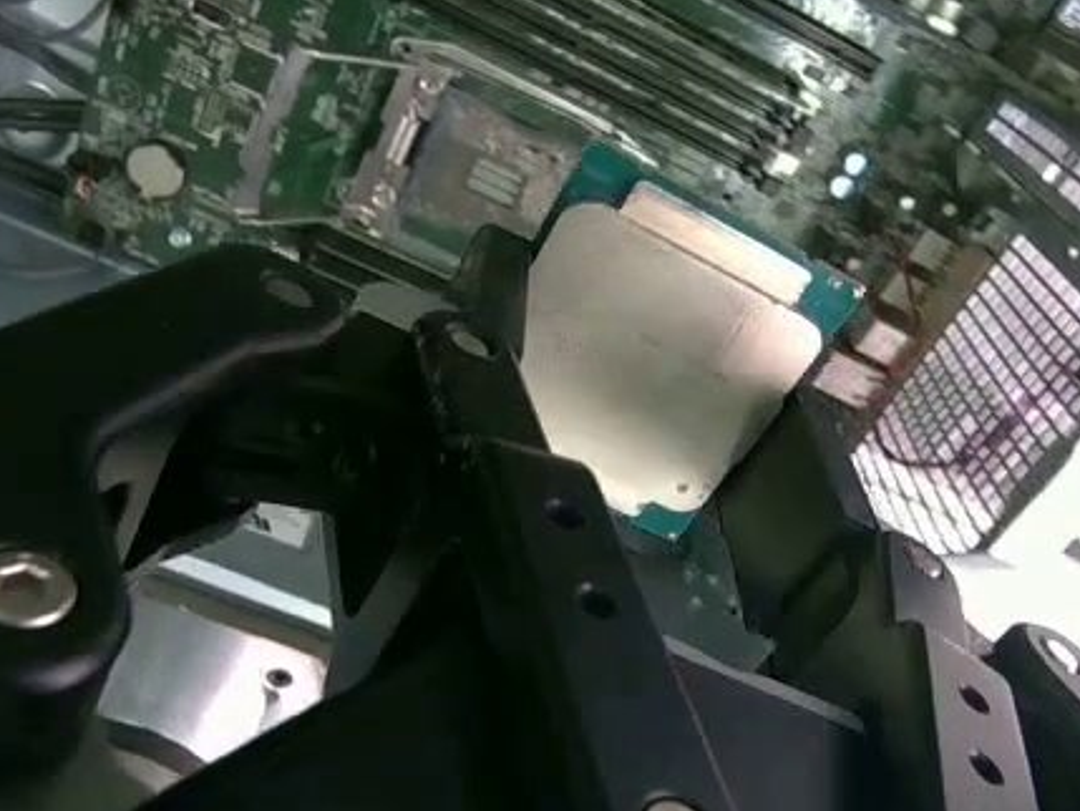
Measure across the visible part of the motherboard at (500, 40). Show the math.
Physical size ≈ 32.1 cm
Edges: (106, 40), (1028, 40)
Apparent size = 1028 − 106 = 922 px
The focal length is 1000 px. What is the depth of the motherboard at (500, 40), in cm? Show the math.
Depth = focal length × physical size / apparent size = 1000 × 32.1 / 922 = 34.8 cm
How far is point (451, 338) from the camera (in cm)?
11.3
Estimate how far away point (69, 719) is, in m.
0.061
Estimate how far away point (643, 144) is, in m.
0.363
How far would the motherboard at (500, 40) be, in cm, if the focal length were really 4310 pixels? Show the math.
Depth = focal length × physical size / apparent size = 4310 × 32.1 / 922 = 150.1 cm
